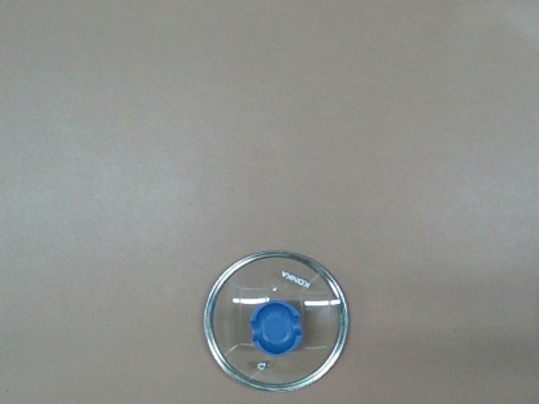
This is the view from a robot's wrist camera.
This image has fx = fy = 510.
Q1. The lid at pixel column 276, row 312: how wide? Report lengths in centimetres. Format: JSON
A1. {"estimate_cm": 17.3}

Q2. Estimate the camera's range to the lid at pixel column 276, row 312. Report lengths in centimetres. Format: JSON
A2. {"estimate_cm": 56.9}

